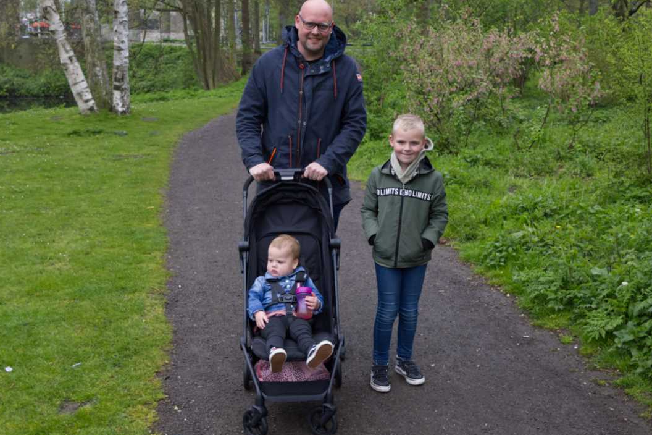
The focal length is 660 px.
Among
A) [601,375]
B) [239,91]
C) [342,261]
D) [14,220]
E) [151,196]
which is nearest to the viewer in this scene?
[601,375]

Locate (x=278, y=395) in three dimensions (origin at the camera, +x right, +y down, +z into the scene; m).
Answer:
(-0.28, 1.04, 3.90)

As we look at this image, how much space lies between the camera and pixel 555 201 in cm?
819

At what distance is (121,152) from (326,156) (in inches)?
458

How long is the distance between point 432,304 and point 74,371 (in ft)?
10.7

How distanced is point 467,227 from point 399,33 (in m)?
8.14

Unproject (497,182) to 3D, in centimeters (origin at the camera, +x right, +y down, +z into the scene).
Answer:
(257, -52, 994)

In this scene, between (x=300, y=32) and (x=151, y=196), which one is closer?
(x=300, y=32)

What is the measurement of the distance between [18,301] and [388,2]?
13032 mm

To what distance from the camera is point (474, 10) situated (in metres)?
18.0

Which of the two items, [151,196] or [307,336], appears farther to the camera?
[151,196]

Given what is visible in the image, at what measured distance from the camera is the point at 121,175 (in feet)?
41.0

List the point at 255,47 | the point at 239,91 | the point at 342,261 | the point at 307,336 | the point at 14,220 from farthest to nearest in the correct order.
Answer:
the point at 255,47 → the point at 239,91 → the point at 14,220 → the point at 342,261 → the point at 307,336

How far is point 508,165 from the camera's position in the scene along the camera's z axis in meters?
10.9

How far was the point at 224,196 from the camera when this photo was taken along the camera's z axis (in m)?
11.1

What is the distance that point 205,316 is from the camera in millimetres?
5985

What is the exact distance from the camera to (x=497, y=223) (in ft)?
27.0

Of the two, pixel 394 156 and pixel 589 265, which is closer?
pixel 394 156

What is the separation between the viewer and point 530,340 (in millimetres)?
5498

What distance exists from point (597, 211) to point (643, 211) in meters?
0.50

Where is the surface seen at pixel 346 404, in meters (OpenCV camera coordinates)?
(0.13, 1.25, 4.44)

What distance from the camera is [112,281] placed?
6.78 meters

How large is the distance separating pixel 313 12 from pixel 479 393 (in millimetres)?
2798
